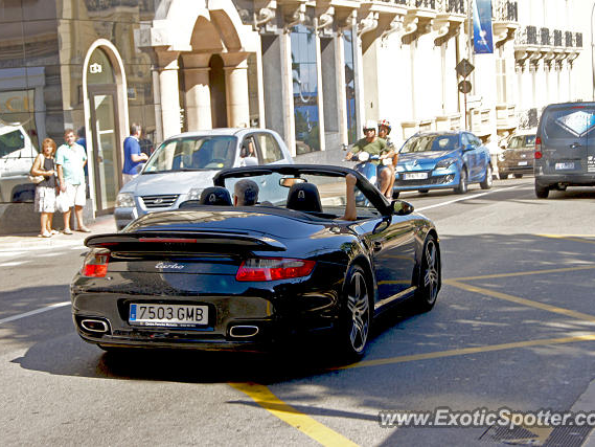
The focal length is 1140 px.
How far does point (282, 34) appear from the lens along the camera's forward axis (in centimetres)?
3356

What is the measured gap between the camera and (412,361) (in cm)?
759

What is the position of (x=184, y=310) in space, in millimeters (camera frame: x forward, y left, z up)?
(6961, 687, -528)

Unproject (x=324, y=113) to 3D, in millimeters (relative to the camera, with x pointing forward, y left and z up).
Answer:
(37875, -900, 3636)

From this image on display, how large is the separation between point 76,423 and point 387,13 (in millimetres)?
35356

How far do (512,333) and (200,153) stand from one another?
367 inches

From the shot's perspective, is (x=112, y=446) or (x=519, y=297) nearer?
(x=112, y=446)

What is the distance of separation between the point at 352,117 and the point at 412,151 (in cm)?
1184

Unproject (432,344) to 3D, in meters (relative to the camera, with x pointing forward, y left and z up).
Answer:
(8.16, -0.96, -0.87)

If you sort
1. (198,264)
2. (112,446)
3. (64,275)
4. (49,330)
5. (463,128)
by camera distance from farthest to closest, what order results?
(463,128) > (64,275) > (49,330) > (198,264) > (112,446)

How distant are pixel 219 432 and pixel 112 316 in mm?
1511

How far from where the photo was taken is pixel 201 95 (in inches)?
1169

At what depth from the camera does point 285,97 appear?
33437mm

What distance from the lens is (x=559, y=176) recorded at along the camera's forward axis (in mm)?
22299

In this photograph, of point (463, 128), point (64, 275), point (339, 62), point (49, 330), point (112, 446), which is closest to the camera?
point (112, 446)

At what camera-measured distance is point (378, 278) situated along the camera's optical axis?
8.24m

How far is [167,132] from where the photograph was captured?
26.4 meters

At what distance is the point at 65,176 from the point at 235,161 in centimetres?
422

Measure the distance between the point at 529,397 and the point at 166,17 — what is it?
20808mm

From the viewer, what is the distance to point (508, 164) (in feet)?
124

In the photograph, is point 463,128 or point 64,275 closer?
point 64,275

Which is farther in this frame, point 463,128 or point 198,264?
point 463,128

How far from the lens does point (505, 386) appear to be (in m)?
6.83
